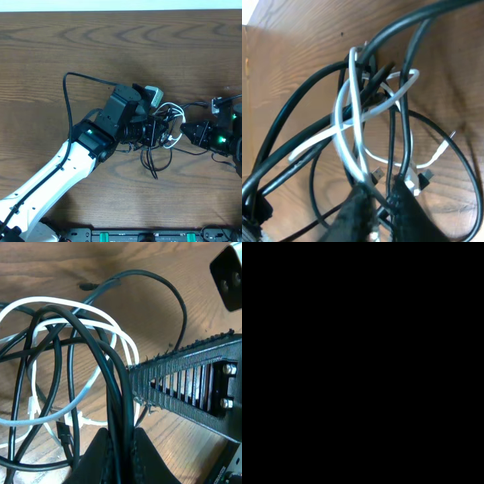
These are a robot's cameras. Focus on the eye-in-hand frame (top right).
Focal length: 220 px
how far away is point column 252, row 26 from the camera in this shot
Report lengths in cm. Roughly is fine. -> 80cm
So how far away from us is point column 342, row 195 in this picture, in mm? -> 364mm
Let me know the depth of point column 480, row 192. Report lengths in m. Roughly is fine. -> 0.18m
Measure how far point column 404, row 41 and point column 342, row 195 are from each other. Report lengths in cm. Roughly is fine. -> 26cm
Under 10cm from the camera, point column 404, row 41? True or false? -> false
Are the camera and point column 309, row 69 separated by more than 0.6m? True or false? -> false
